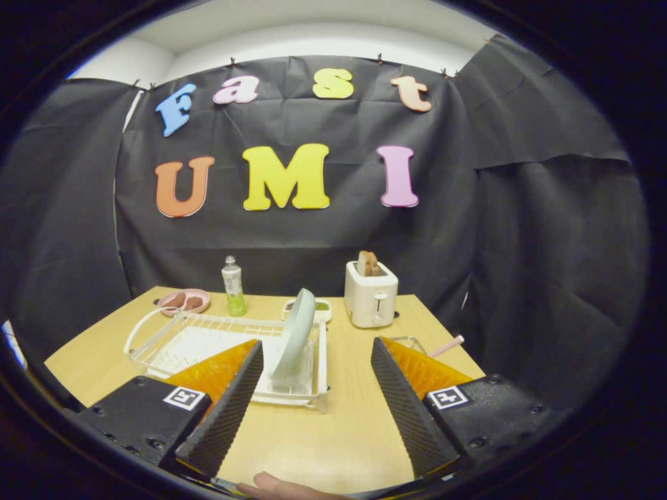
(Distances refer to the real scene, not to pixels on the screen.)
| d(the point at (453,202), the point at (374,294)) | 67.3 cm |
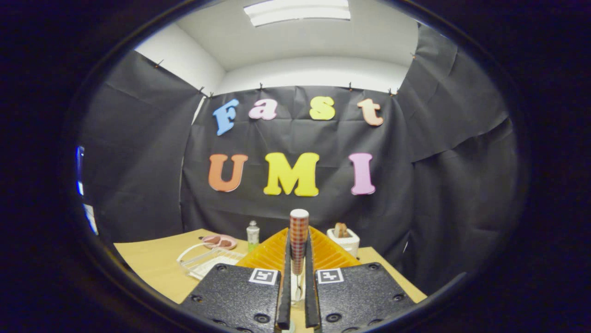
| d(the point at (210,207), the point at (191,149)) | 56.6 cm |
